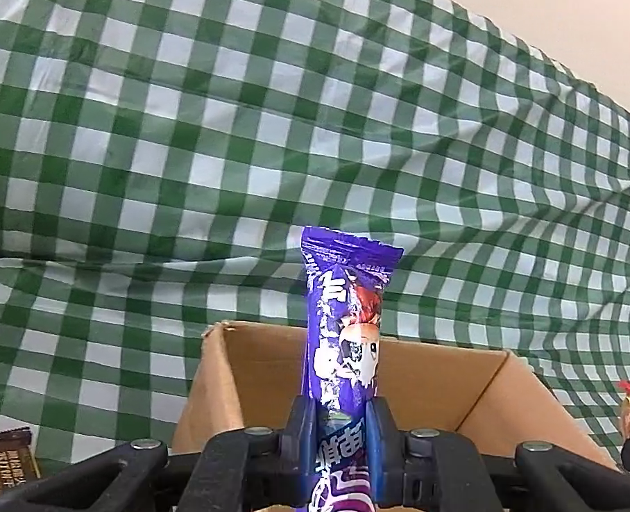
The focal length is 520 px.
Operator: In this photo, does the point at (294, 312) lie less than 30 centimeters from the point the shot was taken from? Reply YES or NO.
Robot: NO
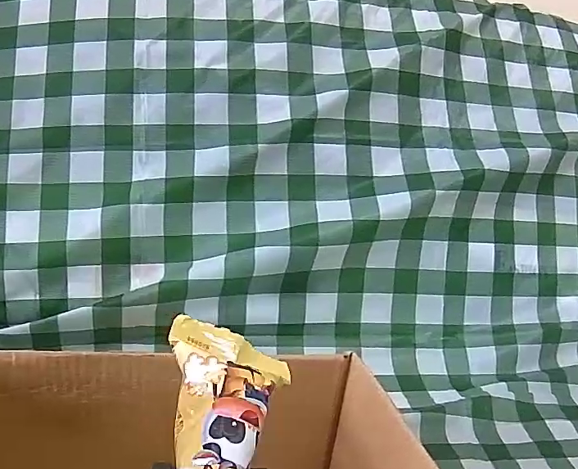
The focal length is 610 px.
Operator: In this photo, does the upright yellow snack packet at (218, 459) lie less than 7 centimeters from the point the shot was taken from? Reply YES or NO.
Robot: NO
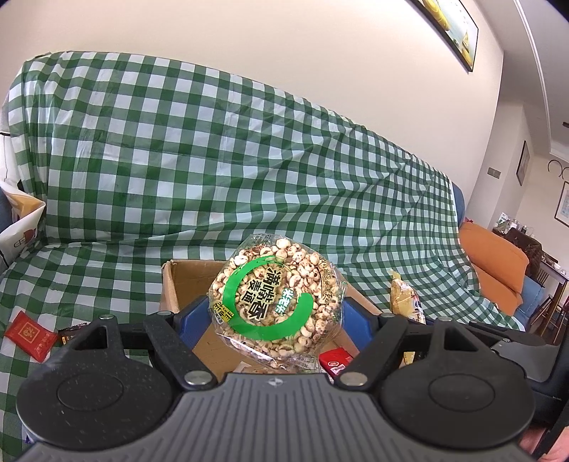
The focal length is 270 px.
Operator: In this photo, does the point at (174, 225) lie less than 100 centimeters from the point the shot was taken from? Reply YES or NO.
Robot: YES
